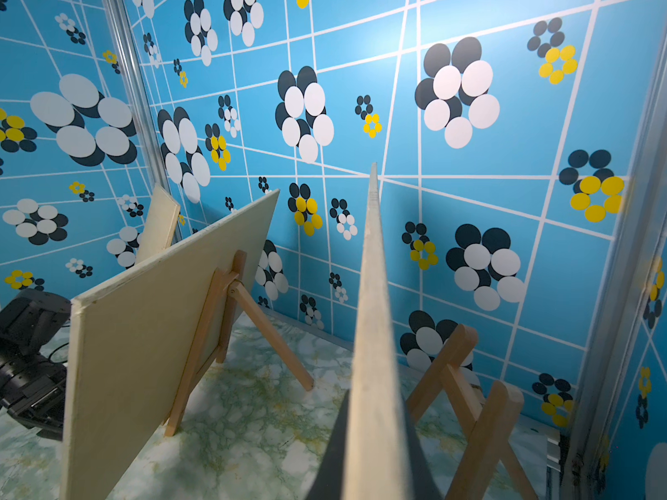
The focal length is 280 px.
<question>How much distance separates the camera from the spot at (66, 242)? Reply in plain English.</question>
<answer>The distance from the camera to the spot at (66, 242) is 0.850 metres.</answer>
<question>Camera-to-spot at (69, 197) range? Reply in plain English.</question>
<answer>The spot at (69, 197) lies at roughly 0.840 metres from the camera.</answer>
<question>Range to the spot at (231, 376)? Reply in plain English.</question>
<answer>The distance from the camera to the spot at (231, 376) is 0.588 metres.</answer>
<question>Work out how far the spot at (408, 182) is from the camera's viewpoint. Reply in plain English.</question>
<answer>The camera is separated from the spot at (408, 182) by 0.458 metres.</answer>
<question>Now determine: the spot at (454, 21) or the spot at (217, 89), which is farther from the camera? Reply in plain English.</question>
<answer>Depth comparison of the spot at (454, 21) and the spot at (217, 89): the farther is the spot at (217, 89).</answer>
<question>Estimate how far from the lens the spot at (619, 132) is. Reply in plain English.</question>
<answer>Seen from the camera, the spot at (619, 132) lies at a depth of 0.284 metres.</answer>
